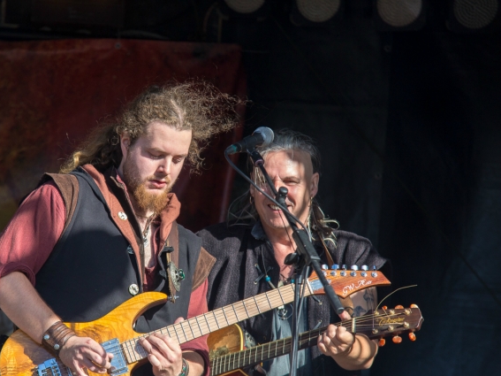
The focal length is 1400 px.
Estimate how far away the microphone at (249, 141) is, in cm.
534.8
